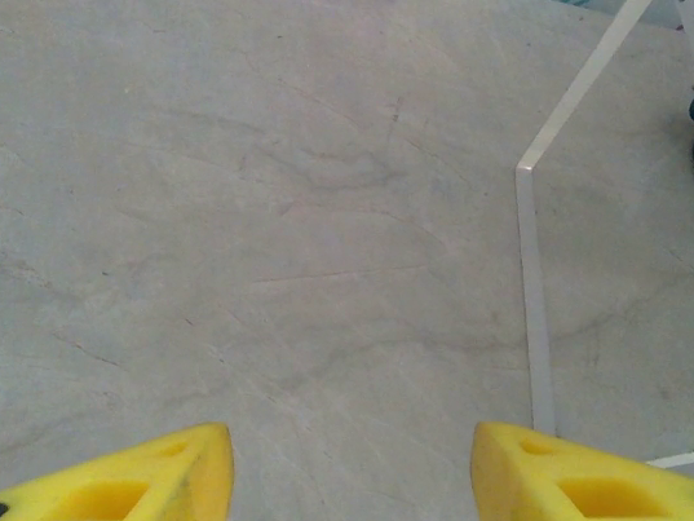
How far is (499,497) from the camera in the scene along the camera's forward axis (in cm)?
7.8

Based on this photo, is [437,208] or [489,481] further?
[437,208]

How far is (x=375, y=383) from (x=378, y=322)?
34mm

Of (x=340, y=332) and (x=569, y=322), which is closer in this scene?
(x=340, y=332)

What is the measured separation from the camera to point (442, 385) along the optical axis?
271 mm

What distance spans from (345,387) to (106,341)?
124 millimetres

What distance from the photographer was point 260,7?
0.395 meters

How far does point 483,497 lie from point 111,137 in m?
0.311

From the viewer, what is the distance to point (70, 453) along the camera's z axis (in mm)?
231

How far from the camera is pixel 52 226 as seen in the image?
11.13 inches

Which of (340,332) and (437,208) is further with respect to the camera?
(437,208)

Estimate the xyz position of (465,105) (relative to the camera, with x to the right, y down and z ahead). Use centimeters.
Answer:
(8.8, -11.5, 37.5)

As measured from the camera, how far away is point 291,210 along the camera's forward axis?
310mm

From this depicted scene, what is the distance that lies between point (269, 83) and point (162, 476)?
328 mm

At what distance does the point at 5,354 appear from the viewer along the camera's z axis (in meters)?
0.247

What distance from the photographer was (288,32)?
38.5 cm

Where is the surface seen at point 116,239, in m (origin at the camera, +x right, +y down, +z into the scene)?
(-0.129, -0.012, 0.284)

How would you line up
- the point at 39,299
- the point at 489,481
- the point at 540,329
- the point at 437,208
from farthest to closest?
1. the point at 437,208
2. the point at 540,329
3. the point at 39,299
4. the point at 489,481

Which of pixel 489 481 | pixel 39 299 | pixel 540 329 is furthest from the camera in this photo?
pixel 540 329

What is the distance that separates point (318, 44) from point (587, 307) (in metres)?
0.266

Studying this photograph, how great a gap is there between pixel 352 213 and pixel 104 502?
0.254 metres

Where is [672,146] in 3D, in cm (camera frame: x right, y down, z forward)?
(25.0, -8.7, 38.5)

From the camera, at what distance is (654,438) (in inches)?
10.74
